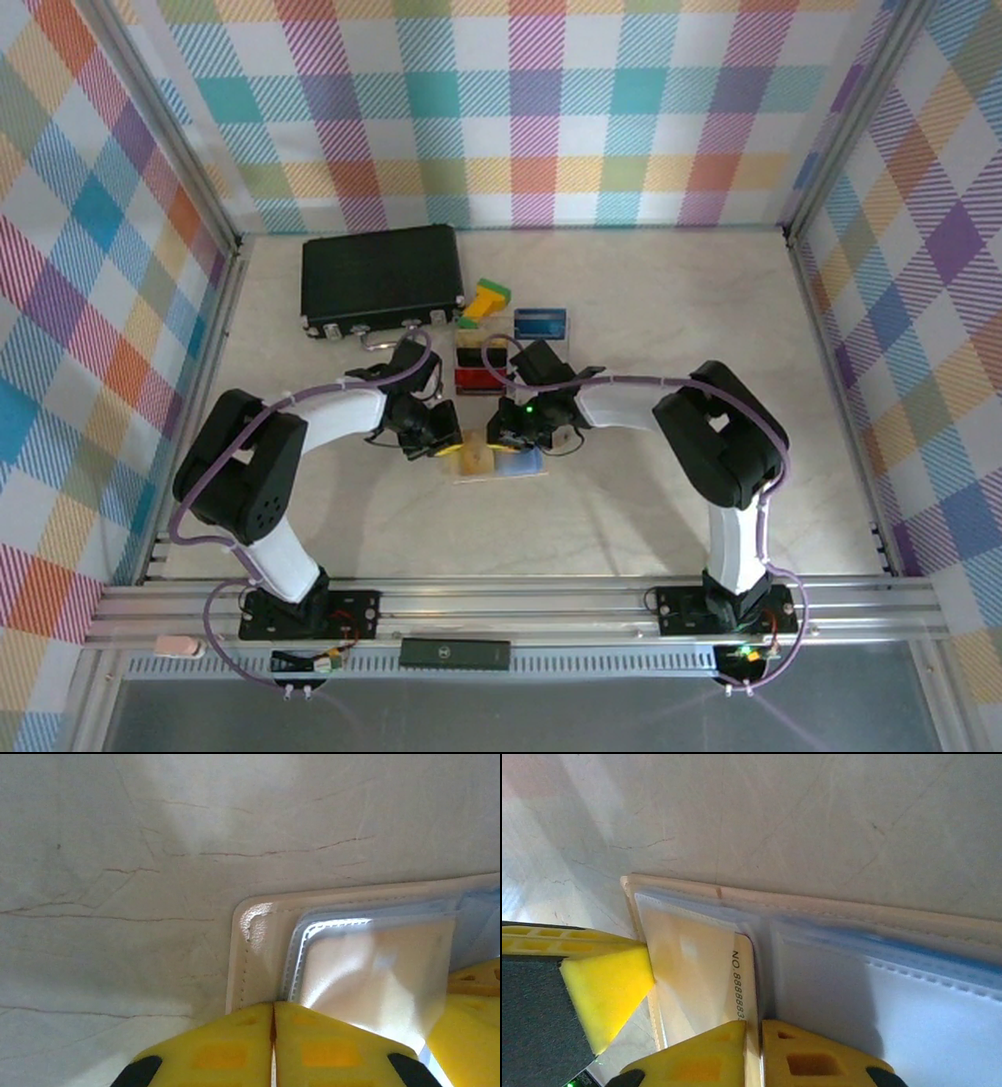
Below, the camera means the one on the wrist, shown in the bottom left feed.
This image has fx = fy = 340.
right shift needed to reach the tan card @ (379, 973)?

Yes.

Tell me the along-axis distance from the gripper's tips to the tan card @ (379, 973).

0.6 inches from the fingertips.

